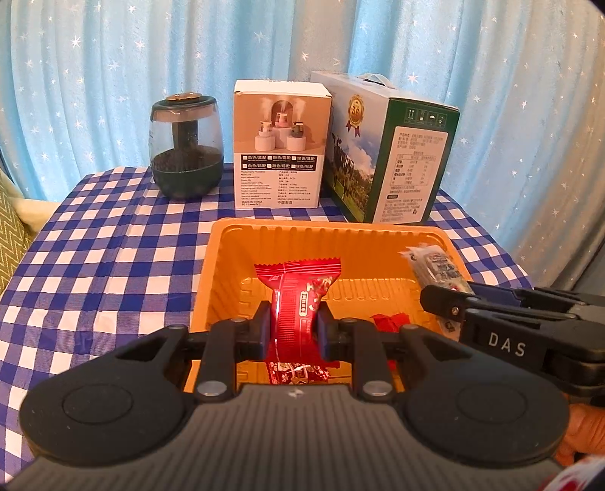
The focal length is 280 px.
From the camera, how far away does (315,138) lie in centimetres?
38.0

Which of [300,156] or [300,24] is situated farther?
[300,24]

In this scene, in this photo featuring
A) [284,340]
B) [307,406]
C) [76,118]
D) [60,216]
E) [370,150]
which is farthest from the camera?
[76,118]

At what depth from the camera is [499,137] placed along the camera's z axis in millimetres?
597

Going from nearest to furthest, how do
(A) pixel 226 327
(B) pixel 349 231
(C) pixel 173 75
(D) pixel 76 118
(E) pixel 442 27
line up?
1. (A) pixel 226 327
2. (B) pixel 349 231
3. (E) pixel 442 27
4. (C) pixel 173 75
5. (D) pixel 76 118

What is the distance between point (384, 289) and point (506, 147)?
0.655m

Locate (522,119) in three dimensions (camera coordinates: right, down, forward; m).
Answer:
(0.632, -0.332, 0.537)

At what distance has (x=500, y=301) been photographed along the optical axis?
15.9 cm

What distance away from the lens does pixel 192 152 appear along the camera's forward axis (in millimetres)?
403

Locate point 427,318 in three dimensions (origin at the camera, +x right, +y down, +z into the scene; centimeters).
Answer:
(15.4, 9.3, 29.2)

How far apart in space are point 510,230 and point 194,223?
1.001m

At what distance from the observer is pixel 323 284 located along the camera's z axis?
14.9 cm

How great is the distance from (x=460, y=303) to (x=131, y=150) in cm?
86.2

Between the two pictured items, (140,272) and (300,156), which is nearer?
(140,272)

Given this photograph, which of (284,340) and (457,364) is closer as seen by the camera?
(457,364)

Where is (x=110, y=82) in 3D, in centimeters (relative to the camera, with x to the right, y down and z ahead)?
(-50.5, -43.1, 56.3)

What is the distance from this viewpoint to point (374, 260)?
12.58 inches

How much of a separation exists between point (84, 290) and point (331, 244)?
0.305 meters

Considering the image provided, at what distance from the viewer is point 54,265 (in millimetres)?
290

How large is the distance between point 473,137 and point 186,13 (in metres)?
0.792

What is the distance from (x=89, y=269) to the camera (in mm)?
297

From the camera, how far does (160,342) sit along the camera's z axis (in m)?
0.081

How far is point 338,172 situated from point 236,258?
23.1 centimetres
